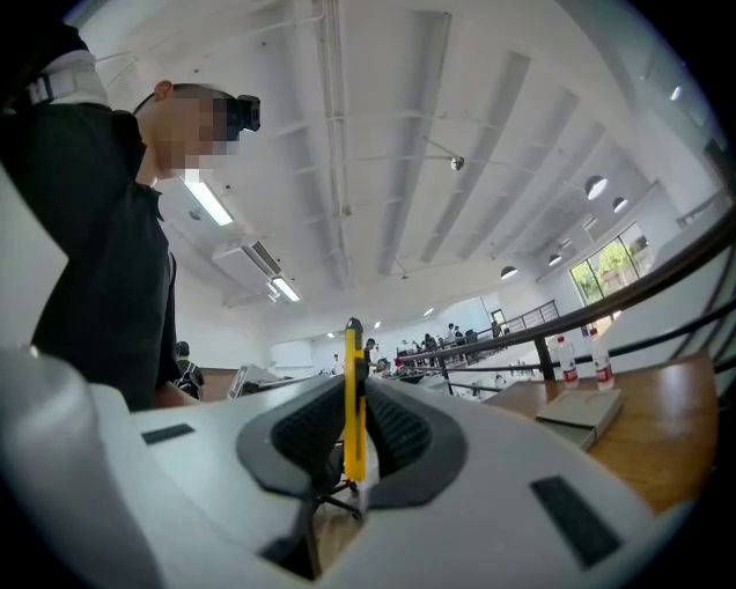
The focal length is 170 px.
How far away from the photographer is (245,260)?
2225mm

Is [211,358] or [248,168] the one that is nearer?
[248,168]

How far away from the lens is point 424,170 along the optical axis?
2.377 meters

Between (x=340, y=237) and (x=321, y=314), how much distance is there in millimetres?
2695

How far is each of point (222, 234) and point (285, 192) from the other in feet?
3.819

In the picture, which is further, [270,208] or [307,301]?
[307,301]

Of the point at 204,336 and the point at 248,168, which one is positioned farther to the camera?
the point at 204,336

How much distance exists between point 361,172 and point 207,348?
406.9cm

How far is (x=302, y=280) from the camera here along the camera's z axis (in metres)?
4.326

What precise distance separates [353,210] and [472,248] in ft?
13.817

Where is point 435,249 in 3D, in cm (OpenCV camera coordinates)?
(195.0, -129.6, 477.5)

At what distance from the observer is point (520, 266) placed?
5.583m

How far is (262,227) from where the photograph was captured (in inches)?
98.74

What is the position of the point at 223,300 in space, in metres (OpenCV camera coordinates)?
(-3.151, 0.128, 3.155)

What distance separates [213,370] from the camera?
2.460 m

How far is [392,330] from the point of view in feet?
19.542

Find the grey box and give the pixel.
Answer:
(582, 414)

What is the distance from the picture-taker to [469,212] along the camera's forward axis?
3.744 m
